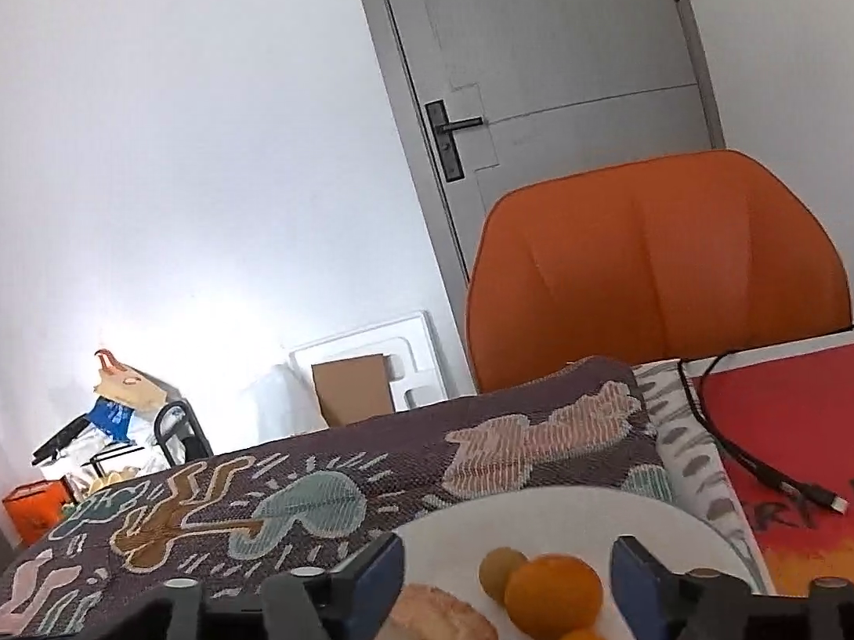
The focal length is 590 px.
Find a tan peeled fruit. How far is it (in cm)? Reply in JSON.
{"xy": [501, 561], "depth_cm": 26.8}
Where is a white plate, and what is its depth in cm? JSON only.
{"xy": [557, 518], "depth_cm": 28.1}
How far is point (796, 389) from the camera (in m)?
0.396
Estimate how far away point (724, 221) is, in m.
0.676
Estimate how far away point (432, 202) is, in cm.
157.7
